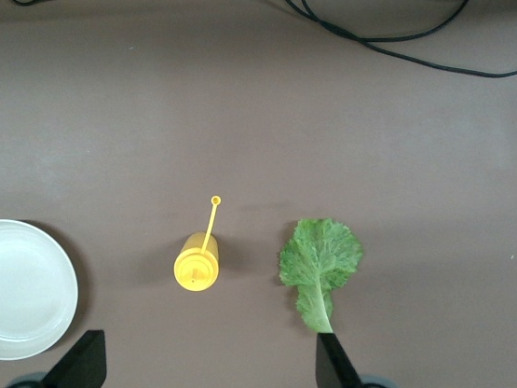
From the end effector fingertips to the yellow squeeze bottle at (x=197, y=267) it is 21.3 centimetres.
In the photo, the green lettuce leaf at (x=319, y=259) is found to the right of the gripper.
The green lettuce leaf at (x=319, y=259) has a depth from the camera of 51.3 centimetres.
